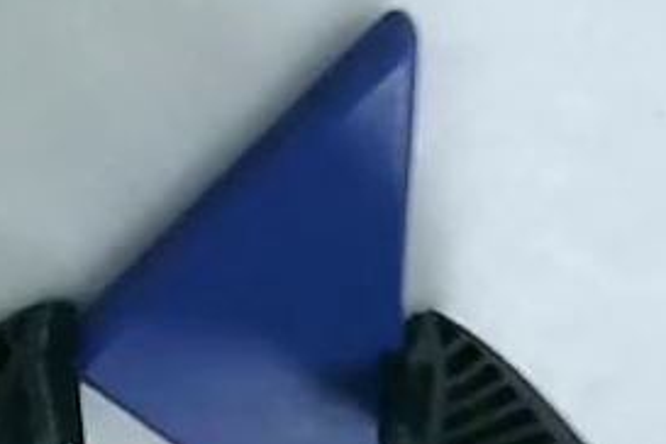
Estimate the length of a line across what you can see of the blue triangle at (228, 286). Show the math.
Real size ≈ 3.1 cm
Edge pixels: (119, 280), (401, 298)
Size in pixels = √((401 - 119)² + (298 - 280)²) = 283 px
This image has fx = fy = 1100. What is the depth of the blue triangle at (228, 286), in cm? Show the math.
Distance = focal length × real size / size in pixels = 1100 × 3.1 / 283 = 12.0 cm
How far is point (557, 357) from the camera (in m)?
0.14
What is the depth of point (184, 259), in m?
0.12
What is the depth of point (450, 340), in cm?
11.9
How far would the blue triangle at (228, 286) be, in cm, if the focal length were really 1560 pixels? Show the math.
Distance = focal length × real size / size in pixels = 1560 × 3.1 / 283 = 17.1 cm
